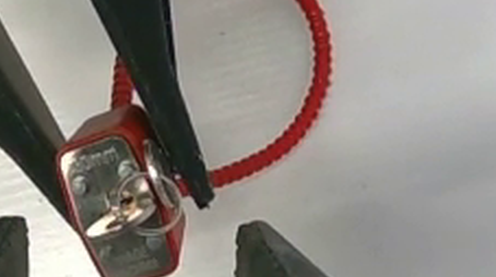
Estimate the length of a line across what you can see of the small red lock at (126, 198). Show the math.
True size ≈ 2.1 cm
Opposite edges: (74, 221), (170, 179)
Apparent size = sqrt((170 - 74)^2 + (221 - 179)^2) = 105 px
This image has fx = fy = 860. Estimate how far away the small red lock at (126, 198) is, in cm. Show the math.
Depth = focal length * true size / apparent size = 860 * 2.1 / 105 = 17.2 cm
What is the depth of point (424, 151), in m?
0.26
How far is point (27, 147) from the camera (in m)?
0.18
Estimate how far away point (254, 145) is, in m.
0.27
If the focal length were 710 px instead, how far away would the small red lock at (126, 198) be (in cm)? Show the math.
Depth = focal length * true size / apparent size = 710 * 2.1 / 105 = 14.2 cm
